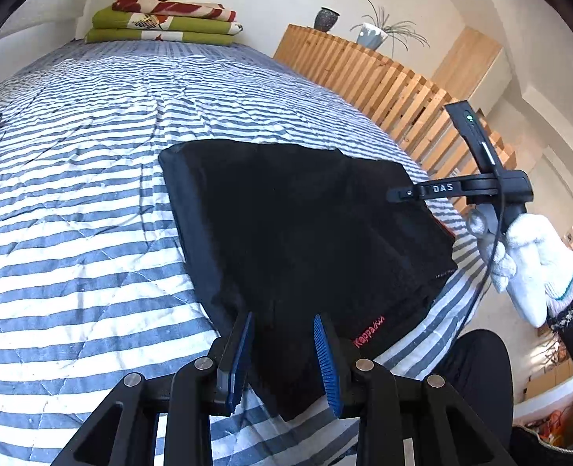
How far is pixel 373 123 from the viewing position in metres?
0.826

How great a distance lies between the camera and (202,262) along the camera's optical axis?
14.9 centimetres

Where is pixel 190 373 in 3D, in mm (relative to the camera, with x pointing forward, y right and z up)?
(64, -31, -44)

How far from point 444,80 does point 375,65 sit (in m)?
2.507

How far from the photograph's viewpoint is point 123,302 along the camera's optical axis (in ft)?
0.410

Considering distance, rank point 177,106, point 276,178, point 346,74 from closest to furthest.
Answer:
point 276,178 → point 177,106 → point 346,74

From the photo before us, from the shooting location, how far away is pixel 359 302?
6.91 inches

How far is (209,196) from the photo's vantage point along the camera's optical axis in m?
0.172

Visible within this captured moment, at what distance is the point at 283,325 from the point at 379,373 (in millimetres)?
82

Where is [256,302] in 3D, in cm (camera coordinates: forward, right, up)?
(14.3, -1.8, -4.1)

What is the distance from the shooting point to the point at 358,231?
23.4 centimetres

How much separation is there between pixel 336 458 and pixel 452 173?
771mm

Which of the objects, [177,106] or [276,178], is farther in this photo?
[177,106]

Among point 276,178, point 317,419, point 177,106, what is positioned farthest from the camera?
point 177,106

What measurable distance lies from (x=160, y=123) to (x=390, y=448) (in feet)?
1.174

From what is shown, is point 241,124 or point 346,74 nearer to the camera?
point 241,124

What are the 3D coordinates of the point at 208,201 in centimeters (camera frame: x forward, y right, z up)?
(16.9, -5.6, 2.3)

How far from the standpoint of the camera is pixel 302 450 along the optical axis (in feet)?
0.318

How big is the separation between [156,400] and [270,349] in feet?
0.257

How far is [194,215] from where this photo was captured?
163 millimetres

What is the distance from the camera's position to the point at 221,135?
298 millimetres

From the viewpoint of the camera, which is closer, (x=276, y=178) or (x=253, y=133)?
(x=276, y=178)

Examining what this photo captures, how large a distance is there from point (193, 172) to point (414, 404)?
0.638 feet
